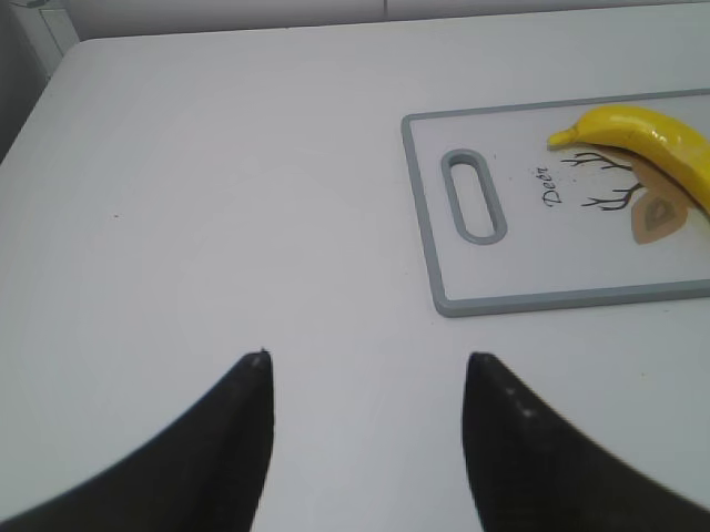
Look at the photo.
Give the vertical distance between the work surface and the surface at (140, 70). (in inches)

roughly 0.0 in

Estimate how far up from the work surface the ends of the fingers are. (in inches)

roughly 8.8 in

